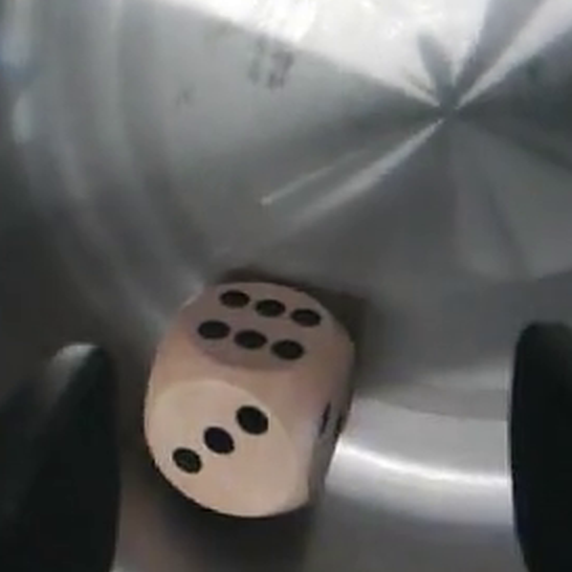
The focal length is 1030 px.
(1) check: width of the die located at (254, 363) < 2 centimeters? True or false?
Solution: False.
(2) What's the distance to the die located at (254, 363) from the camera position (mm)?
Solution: It's 161 millimeters away.
